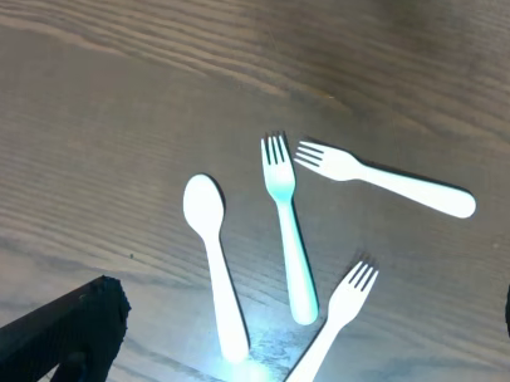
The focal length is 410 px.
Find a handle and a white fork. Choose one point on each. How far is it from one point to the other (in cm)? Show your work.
Handle: pixel (304, 307), depth ≈ 34.2 cm
White fork: pixel (322, 157), depth ≈ 36.1 cm
Difference across the image ≈ 12.6 cm
Depth difference = 36.1 - 34.2 = 1.9 cm
Straight-line distance = √(difference across the image² + depth difference²) = √(12.6² + 1.9²) = 12.7 cm
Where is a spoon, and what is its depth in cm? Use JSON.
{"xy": [204, 210], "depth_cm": 35.5}
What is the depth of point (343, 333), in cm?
34.3
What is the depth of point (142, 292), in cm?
34.9
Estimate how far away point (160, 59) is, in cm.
37.7
